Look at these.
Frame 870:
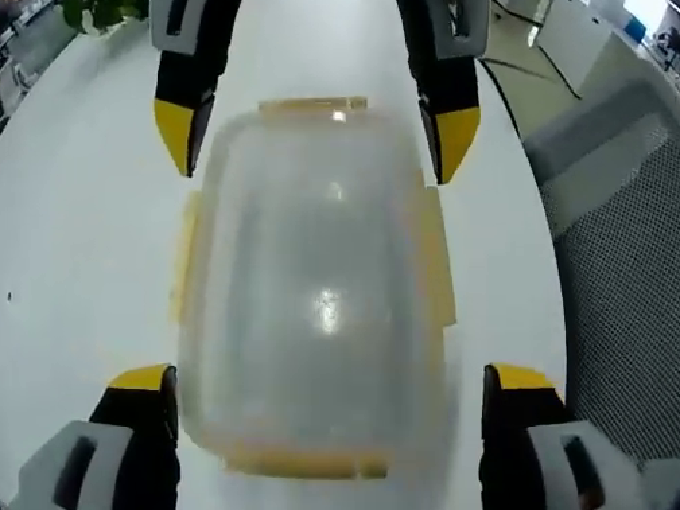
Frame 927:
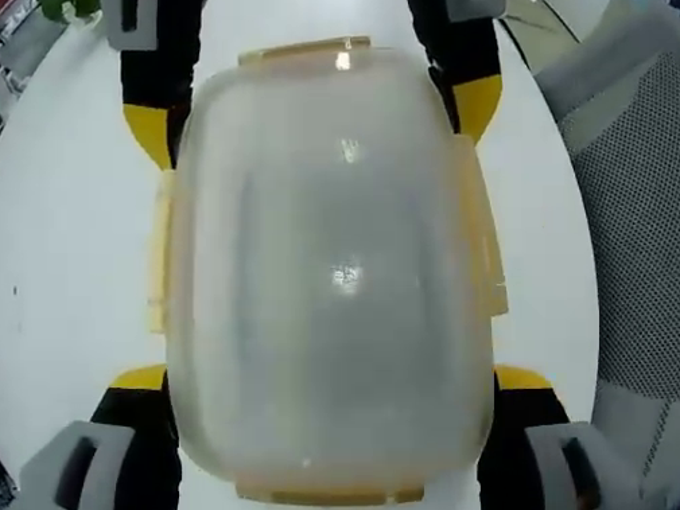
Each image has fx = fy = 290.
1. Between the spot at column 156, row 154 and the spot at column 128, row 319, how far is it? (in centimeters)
12.3
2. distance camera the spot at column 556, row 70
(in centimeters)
15.7
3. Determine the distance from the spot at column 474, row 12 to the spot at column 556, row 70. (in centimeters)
19.2
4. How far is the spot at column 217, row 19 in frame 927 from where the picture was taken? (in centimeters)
21.8
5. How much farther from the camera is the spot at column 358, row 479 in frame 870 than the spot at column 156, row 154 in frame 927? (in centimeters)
2.9
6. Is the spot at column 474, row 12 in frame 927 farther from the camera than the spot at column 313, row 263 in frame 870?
No
